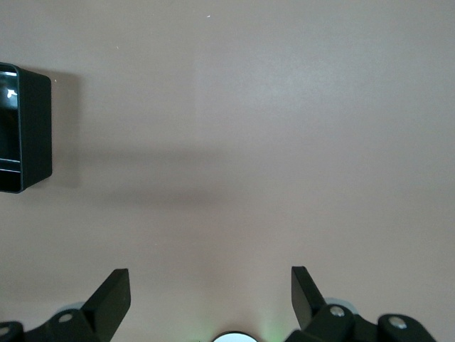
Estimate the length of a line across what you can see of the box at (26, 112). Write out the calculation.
Physical span ≈ 22.8 cm
Edges: (26, 70), (26, 189)
Span in the image = 189 − 70 = 119 px
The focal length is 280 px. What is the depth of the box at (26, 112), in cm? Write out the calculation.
Depth = focal length × physical span ÷ span in the image = 280 × 22.8 ÷ 119 = 53.6 cm
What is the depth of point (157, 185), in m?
0.629
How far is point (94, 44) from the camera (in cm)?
56.6
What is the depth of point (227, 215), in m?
0.638
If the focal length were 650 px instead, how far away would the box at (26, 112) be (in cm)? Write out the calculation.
Depth = focal length × physical span ÷ span in the image = 650 × 22.8 ÷ 119 = 124.5 cm
